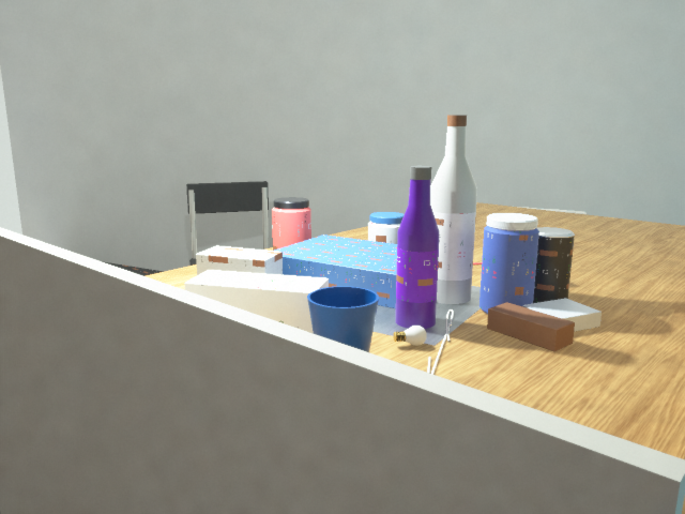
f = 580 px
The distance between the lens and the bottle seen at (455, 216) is 91.3 cm.
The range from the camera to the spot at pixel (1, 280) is 77.1 cm.
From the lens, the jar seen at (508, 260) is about 85.5 cm away.
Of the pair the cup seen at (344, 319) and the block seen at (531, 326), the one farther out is the block.
